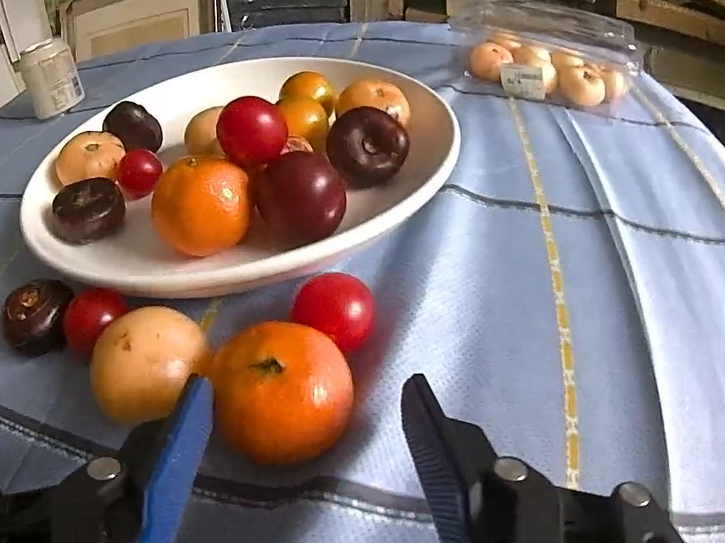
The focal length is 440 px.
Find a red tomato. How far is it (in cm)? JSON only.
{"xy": [333, 303], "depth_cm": 15.5}
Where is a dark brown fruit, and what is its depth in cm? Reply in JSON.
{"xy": [369, 145], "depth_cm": 21.7}
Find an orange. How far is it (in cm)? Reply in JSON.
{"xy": [282, 378], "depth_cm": 11.9}
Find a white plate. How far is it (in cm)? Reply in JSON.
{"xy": [131, 261], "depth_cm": 20.4}
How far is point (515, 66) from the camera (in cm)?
31.3
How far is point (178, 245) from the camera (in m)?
0.189
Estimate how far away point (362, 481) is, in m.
0.122
